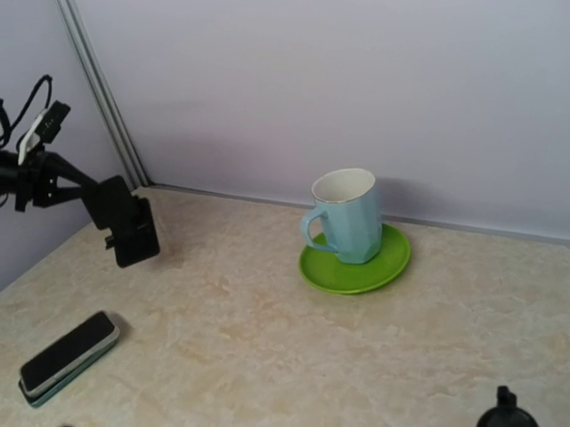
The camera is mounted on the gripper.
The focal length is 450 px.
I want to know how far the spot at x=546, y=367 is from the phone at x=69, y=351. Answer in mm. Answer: 575
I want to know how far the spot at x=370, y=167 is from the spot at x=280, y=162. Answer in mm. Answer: 174
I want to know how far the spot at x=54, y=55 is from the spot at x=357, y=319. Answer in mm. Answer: 806
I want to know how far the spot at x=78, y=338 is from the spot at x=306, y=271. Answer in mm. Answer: 330
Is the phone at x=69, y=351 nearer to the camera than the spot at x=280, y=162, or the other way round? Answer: phone at x=69, y=351
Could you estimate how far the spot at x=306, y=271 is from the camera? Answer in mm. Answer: 611
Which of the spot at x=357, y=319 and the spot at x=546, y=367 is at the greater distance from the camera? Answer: spot at x=357, y=319
